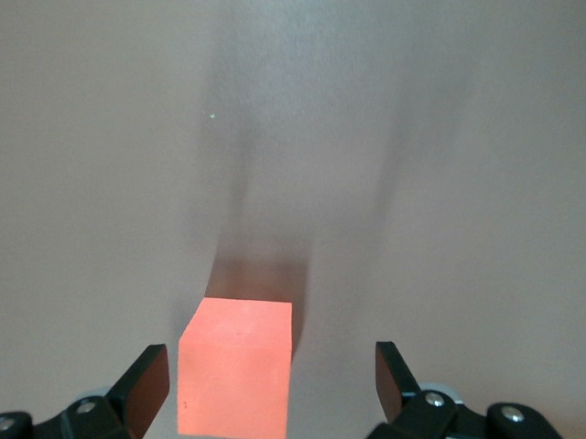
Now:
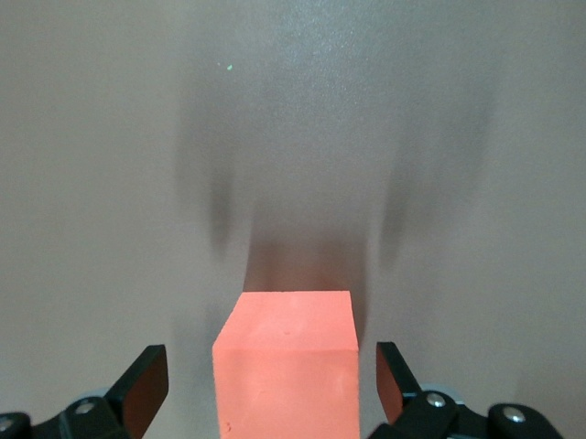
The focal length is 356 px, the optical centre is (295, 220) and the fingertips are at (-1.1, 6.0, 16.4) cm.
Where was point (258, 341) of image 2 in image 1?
[215, 338]
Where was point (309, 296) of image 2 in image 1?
[258, 305]
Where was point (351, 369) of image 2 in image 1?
[284, 364]
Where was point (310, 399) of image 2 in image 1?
[252, 385]
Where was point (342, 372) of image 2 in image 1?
[278, 366]
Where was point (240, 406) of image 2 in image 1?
[196, 389]
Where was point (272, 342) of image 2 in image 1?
[226, 340]
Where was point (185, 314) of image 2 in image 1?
[158, 312]
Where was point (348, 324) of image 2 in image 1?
[286, 329]
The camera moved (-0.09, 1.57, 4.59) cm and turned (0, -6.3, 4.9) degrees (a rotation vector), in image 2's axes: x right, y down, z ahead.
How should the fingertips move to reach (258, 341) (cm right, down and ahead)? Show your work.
Same point in image 1: (215, 338)
Lens distortion: small
Without the rotation = (215, 338) rotated by (0, 6.3, -4.9) degrees = (265, 341)
Disparity in x = 265 - 258 = 7 px, too small to triangulate
Estimated depth ≈ 15.1 cm
Right of the camera = (x - centre x) × depth / focal length = (258 - 295) × 15.1 / 356 = -1.6 cm
Down from the camera = (y - centre y) × depth / focal length = (341 - 220) × 15.1 / 356 = 5.1 cm
Offset = (right, down, depth) - fingertips = (-1.6, 5.1, 15.1) - (-1.1, 6.0, 16.4) = (-0.5, -0.9, -1.3) cm
Is that point where the fingertips would close? yes
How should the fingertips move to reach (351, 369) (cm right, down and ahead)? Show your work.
Same point in image 1: (284, 364)
Lens distortion: small, but the point shifts too little to triangulate reliably
Estimated depth ≈ 14.4 cm
Right of the camera = (x - centre x) × depth / focal length = (351 - 295) × 14.4 / 356 = 2.3 cm
Down from the camera = (y - centre y) × depth / focal length = (369 - 220) × 14.4 / 356 = 6.0 cm
Offset = (right, down, depth) - fingertips = (2.3, 6.0, 14.4) - (-1.1, 6.0, 16.4) = (3.4, 0.0, -2.0) cm
Is that point where the fingertips would close? maybe
